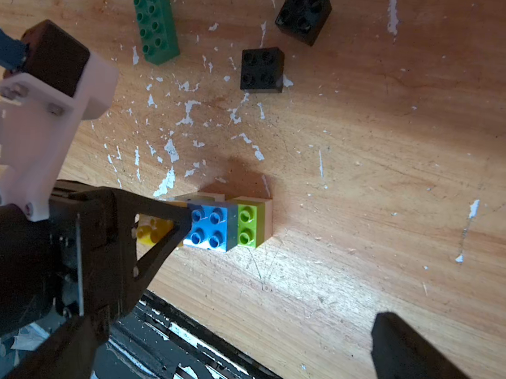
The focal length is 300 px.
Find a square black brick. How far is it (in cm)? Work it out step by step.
Location: (305, 11)
Edge pixels: (284, 3), (324, 24)
Size in the image = √((324 - 284)² + (24 - 3)²) = 45 px
True size ≈ 3.6 cm
Distance = focal length × true size / size in the image = 300 × 3.6 / 45 = 24.0 cm
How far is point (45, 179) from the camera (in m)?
0.154
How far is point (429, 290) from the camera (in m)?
0.216
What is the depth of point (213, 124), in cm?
29.5
